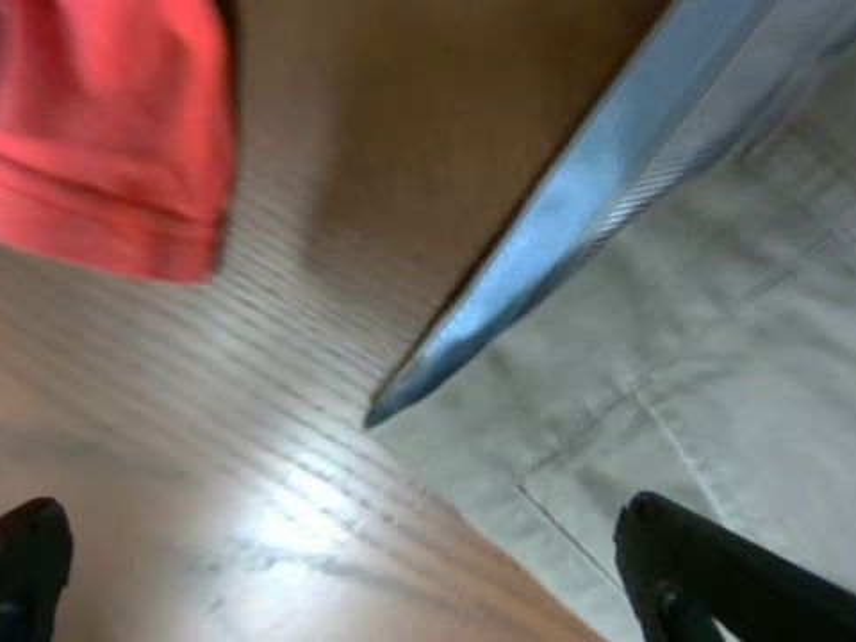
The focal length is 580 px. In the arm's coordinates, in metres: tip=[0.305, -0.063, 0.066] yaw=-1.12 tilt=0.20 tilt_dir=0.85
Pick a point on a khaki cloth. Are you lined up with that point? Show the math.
Khaki cloth: at (735, 357)
Going straight down, the gripper lands at: (363, 361)
Error right in the image ≈ 0.103 m
Error up in the image ≈ 0.007 m
Image right, in the arm's axes = (cos(yaw), sin(yaw)) = (cos(-1.12), sin(-1.12)) = (0.436, -0.900)
Image up, in the arm's axes = (-sin(yaw), cos(yaw)) = (0.900, 0.436)
Move = error right * image right + error up * image up = 0.103 * (0.436, -0.900) + 0.007 * (0.900, 0.436) = (0.051, -0.090) m
Goal = tip + move = (0.305, -0.063) + (0.051, -0.090) = (0.356, -0.153) m
Distance to move = sqrt(0.051^2 + (-0.090)^2) = 0.103 m
Lined up (within 0.02 m)? 0.103 >= 0.02, so no
